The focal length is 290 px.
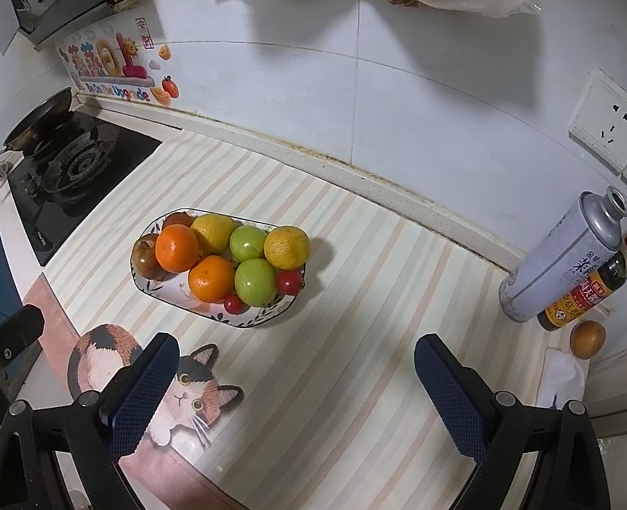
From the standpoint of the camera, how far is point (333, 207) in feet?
1.554

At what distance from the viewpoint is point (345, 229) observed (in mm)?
451

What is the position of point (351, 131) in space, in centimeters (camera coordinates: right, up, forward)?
(5.7, 18.1, 40.3)

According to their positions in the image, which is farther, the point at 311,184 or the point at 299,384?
the point at 311,184

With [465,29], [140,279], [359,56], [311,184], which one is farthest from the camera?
[311,184]

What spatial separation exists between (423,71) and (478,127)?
0.301 ft

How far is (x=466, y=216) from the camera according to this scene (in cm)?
40.2

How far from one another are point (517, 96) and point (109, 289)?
628mm

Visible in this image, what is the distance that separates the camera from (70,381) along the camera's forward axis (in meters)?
0.315

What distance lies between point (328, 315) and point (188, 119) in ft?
1.724

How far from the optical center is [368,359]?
35.1 centimetres

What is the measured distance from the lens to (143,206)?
1.608 feet

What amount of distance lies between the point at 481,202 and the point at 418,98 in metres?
0.170

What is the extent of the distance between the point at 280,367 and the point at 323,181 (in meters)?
0.315

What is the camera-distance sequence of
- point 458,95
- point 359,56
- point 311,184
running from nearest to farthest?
point 458,95 → point 359,56 → point 311,184

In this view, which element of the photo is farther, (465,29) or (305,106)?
(305,106)

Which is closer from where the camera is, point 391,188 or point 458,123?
point 458,123

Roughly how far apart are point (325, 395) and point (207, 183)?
0.411 m

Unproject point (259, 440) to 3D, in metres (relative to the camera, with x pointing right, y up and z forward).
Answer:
(-0.062, -0.223, 0.299)

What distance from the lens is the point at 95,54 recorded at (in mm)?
529

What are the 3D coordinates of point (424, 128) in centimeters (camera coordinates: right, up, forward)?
(14.3, 16.0, 33.1)

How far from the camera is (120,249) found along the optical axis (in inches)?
17.35

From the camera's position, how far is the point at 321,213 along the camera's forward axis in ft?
1.532
